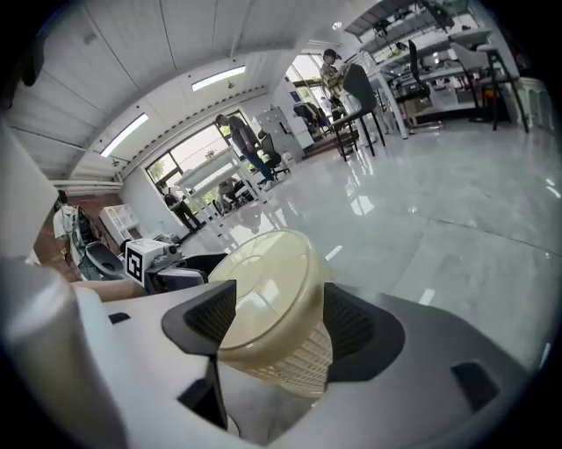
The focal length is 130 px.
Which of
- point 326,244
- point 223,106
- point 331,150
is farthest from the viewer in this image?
point 223,106

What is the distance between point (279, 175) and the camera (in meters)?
3.23

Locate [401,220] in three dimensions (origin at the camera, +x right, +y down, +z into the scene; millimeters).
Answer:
(428, 6, 361)

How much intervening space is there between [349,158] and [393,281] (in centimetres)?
151.9

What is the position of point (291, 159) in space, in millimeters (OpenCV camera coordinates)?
(411, -1797, 3759)

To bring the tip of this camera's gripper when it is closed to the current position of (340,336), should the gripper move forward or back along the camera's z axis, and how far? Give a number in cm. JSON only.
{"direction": "back", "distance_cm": 4.5}

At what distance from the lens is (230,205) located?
2.89 metres

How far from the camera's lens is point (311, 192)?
3.558 ft

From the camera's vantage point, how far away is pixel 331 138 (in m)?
3.00

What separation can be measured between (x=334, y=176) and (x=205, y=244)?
5.681 ft

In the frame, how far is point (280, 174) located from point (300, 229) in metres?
2.91

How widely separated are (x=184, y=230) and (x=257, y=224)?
3641mm

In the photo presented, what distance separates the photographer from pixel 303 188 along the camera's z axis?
1.32 metres

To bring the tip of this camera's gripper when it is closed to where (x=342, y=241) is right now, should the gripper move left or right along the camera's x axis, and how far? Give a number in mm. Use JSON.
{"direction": "right", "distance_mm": 244}

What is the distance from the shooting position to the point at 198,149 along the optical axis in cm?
354.8

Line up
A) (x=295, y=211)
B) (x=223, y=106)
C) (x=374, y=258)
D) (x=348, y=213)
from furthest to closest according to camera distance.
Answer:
(x=223, y=106) > (x=295, y=211) > (x=348, y=213) > (x=374, y=258)

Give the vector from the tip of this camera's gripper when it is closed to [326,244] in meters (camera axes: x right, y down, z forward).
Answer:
(0.195, 0.046, 0.391)

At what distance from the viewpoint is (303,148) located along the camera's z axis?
13.157ft

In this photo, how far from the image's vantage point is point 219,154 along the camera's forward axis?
4.361 ft

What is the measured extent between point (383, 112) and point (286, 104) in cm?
362.5

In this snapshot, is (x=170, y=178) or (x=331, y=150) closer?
(x=331, y=150)

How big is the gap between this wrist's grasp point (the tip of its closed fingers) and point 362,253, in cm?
38.1

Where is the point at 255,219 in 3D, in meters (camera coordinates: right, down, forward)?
(-0.229, 0.007, 1.295)

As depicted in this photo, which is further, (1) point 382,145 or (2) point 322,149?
(2) point 322,149

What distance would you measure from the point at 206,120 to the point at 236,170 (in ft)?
11.09

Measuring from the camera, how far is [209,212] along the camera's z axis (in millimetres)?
1888

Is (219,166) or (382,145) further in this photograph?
(219,166)
